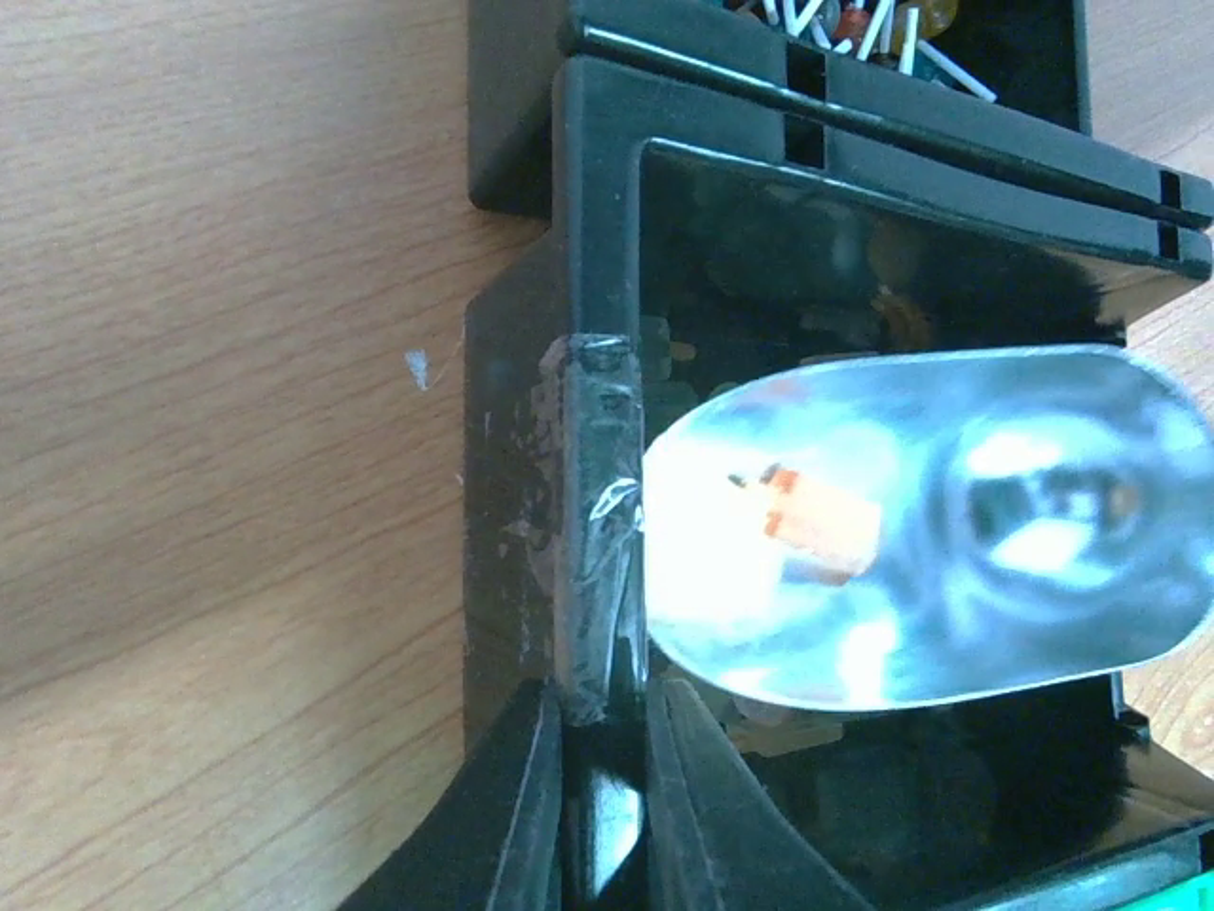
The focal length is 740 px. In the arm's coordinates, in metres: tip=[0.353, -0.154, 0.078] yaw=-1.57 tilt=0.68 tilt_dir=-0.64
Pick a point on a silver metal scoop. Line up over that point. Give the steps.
Silver metal scoop: at (924, 530)
Spot straight below the gripper: (605, 726)
Error right in the picture ≈ 0.081 m
Error up in the picture ≈ 0.026 m
Picture right, in the arm's axes = (cos(yaw), sin(yaw)) = (cos(-1.57), sin(-1.57)) = (0.001, -1.000)
Picture up, in the arm's axes = (-sin(yaw), cos(yaw)) = (1.000, 0.001)
Move = error right * picture right + error up * picture up = 0.081 * (0.001, -1.000) + 0.026 * (1.000, 0.001) = (0.026, -0.081) m
New position = tip + move = (0.353, -0.154) + (0.026, -0.081) = (0.379, -0.235) m
Length of the move = sqrt(0.026^2 + (-0.081)^2) = 0.085 m
Lined up before moving (within 0.02 m)? 0.085 >= 0.02, so no
